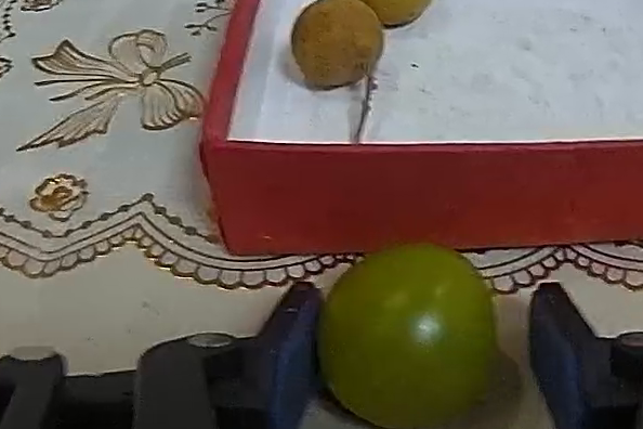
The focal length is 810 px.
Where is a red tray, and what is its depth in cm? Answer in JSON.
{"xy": [292, 186], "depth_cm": 17.2}
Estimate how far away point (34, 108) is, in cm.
23.7
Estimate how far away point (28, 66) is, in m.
0.257
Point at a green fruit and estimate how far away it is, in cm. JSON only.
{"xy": [407, 323], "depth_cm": 13.1}
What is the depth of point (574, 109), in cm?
23.2
